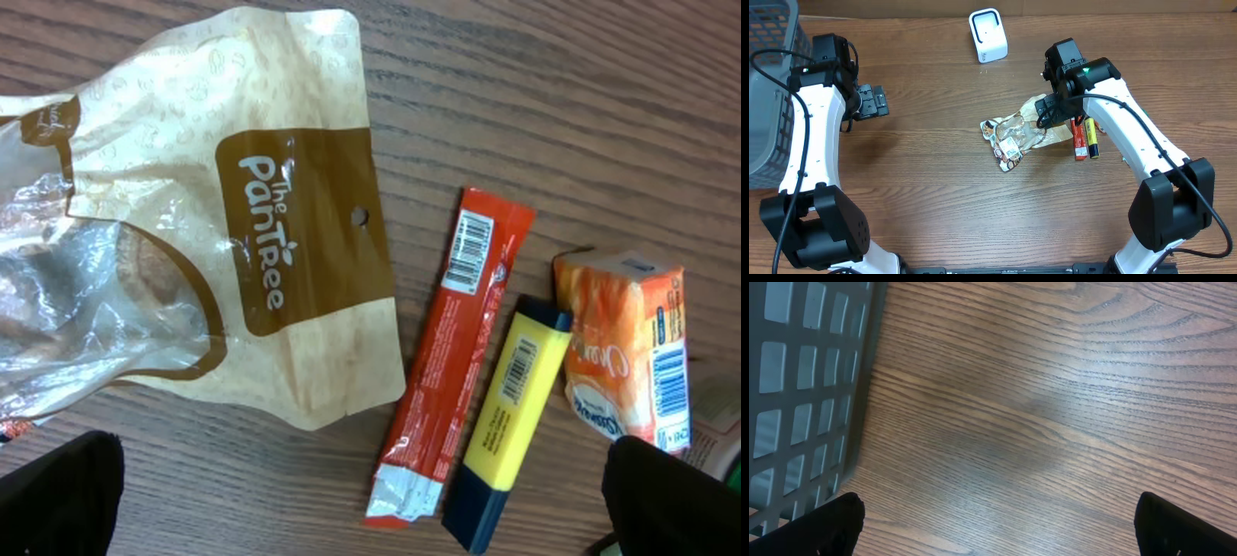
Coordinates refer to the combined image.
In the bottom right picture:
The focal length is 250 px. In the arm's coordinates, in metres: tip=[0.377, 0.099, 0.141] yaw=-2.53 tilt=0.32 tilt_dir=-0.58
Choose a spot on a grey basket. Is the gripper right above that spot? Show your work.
Grey basket: pixel (821, 403)
Going straight down, the gripper lands at: (1012, 431)
Error right in the image ≈ -0.128 m
Error up in the image ≈ 0.032 m
Image right, in the arm's axes = (cos(yaw), sin(yaw)) = (cos(-2.53), sin(-2.53)) = (-0.819, -0.574)
Image up, in the arm's axes = (-sin(yaw), cos(yaw)) = (0.574, -0.819)
Move = error right × image right + error up × image up = -0.128 × (-0.819, -0.574) + 0.032 × (0.574, -0.819) = (0.123, 0.047) m
New position = tip + move = (0.377, 0.099) + (0.123, 0.047) = (0.500, 0.146) m
Length of the move = √(0.123² + 0.047²) = 0.132 m
Lined up (within 0.02 m)? 0.132 ≥ 0.02, so no
